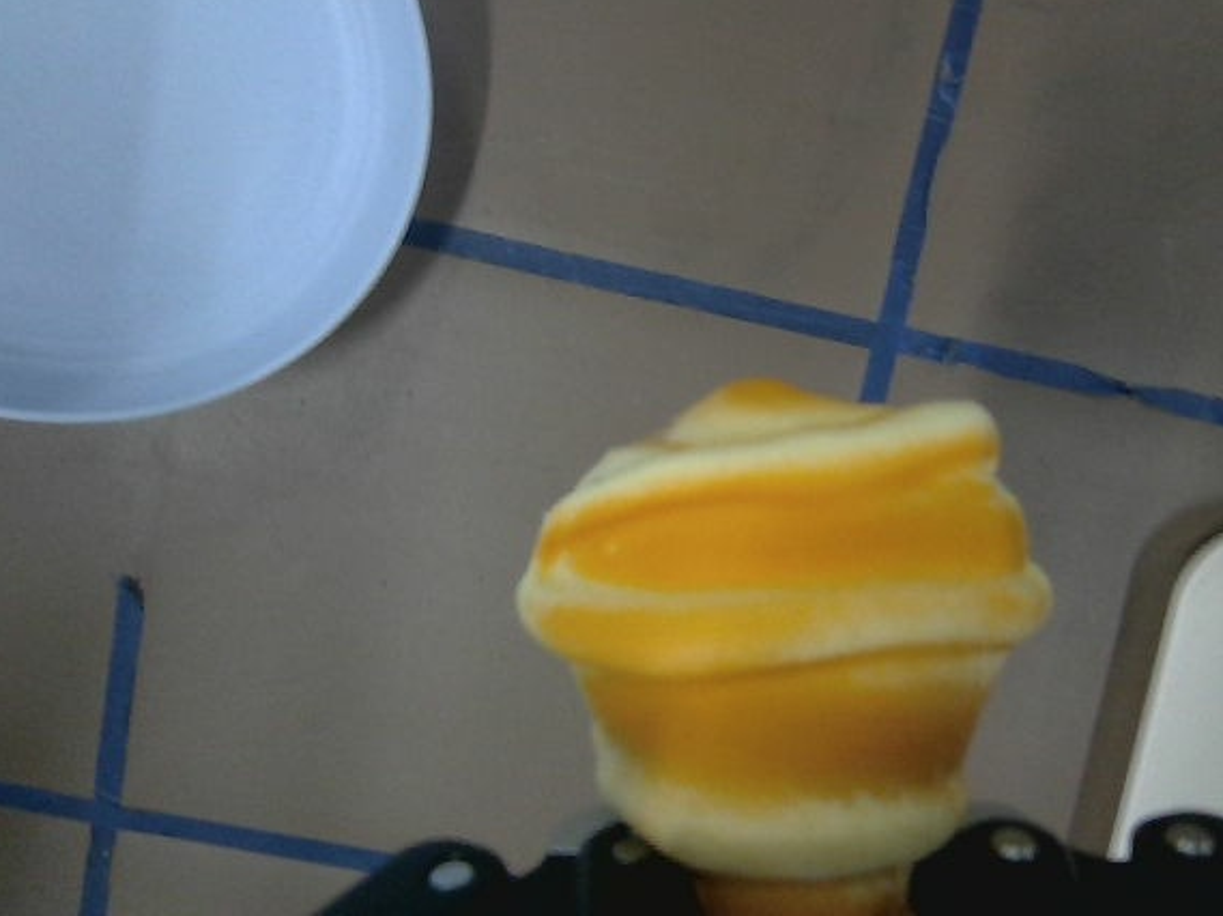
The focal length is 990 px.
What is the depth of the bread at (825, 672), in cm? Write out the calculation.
True size ≈ 6.3 cm
Opposite edges: (703, 401), (915, 869)
Size in the image = √((915 - 703)² + (869 - 401)²) = 514 px
Depth = focal length · true size / size in the image = 990 · 6.3 / 514 = 12.1 cm
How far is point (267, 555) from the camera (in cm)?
36.1
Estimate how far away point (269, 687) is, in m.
0.37
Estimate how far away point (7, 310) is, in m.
0.33
